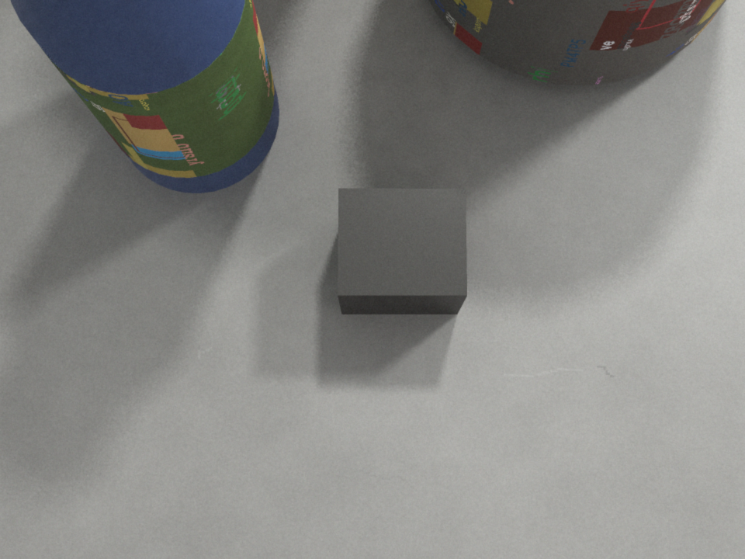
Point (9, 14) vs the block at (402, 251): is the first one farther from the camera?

Yes.

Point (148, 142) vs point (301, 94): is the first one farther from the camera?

No.

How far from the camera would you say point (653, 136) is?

Depth: 27.2 centimeters.

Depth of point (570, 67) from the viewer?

Looks like 25.6 centimeters.

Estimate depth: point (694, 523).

25.3 centimeters.

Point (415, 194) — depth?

Around 23.9 centimeters.

